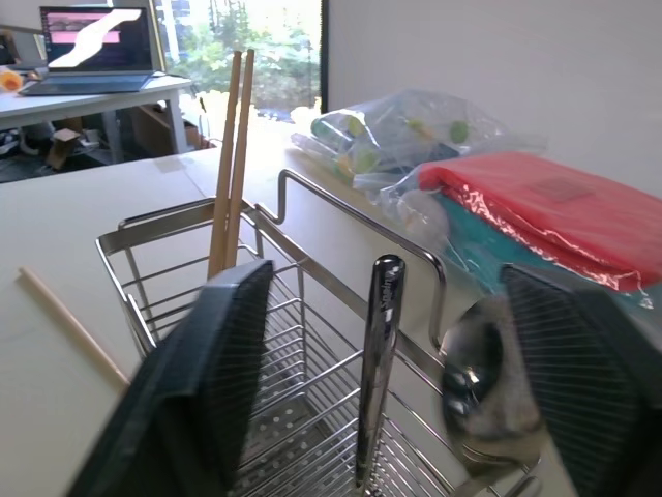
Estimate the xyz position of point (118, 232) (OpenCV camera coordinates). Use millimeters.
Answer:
(-108, -9, 212)

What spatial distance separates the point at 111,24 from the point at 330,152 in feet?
3.65

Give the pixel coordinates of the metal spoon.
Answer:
(380,363)

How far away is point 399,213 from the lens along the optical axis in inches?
16.93

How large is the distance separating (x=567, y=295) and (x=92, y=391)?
32.1 cm

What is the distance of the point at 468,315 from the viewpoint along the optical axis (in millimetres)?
140

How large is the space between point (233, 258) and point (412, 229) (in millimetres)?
235

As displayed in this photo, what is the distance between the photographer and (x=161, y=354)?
0.06 metres

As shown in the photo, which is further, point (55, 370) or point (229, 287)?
point (55, 370)

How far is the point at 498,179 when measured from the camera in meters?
0.42

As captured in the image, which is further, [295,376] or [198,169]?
[198,169]

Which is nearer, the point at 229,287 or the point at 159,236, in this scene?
the point at 229,287

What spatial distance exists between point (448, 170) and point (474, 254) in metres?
0.10

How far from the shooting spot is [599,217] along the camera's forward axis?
1.173 feet

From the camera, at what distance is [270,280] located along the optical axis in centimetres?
9.9

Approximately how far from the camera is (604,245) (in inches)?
12.41

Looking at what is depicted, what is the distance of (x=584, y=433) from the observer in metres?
0.07

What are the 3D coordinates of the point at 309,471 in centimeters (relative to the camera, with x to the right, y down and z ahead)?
(-0.9, 12.6, 23.0)
